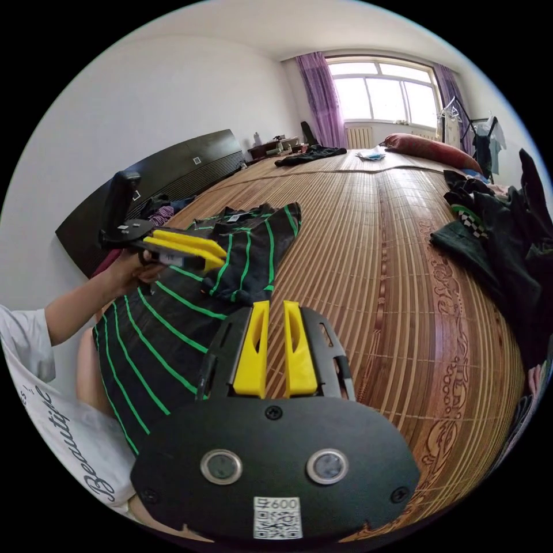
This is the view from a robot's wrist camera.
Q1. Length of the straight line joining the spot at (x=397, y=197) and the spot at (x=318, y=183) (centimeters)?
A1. 39.3

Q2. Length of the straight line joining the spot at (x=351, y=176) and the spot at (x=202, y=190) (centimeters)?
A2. 190.7

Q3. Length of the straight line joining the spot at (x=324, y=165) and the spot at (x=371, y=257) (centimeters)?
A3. 100.9

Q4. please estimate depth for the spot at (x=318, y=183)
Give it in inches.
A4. 27.2

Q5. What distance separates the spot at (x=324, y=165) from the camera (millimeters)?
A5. 948

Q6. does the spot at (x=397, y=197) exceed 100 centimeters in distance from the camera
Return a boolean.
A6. False

